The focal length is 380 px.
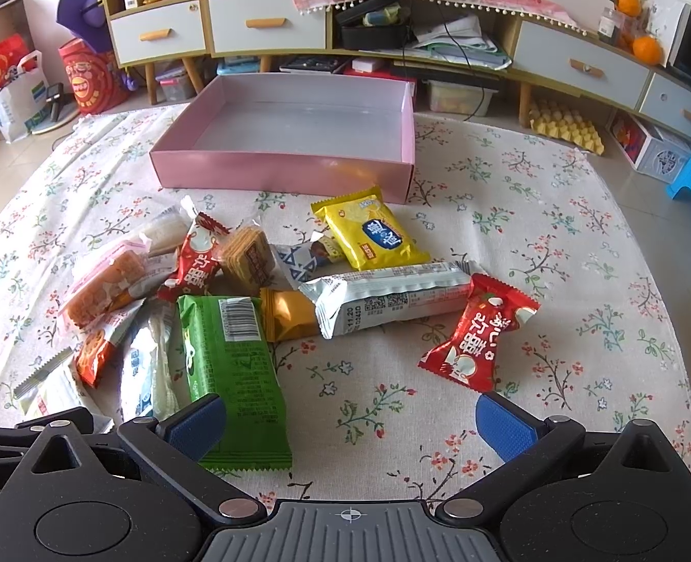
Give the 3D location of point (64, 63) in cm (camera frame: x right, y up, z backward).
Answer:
(-113.8, 90.3, -105.4)

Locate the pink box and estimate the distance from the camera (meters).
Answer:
(280,170), 0.331 meters

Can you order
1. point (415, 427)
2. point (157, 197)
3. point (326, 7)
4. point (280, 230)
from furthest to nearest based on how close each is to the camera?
point (326, 7)
point (157, 197)
point (280, 230)
point (415, 427)

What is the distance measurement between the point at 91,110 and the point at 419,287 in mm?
1634

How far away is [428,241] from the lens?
0.322 m

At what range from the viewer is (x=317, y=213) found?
0.316 m

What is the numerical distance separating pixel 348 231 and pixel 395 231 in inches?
1.45

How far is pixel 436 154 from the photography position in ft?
1.346

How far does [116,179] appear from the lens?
0.377 metres

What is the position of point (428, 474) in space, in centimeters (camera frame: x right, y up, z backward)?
(4.9, -11.4, -20.2)

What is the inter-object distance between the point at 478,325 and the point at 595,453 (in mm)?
164

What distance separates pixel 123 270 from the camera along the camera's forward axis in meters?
0.246

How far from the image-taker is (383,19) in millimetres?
882

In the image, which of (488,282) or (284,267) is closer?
(488,282)

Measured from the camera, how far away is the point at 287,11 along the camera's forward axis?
91.1 cm

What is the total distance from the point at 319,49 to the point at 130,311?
3.470 feet

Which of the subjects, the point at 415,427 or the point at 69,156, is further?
the point at 69,156

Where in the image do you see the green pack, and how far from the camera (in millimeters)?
[233,366], 198 millimeters

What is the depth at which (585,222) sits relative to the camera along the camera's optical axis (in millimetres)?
351
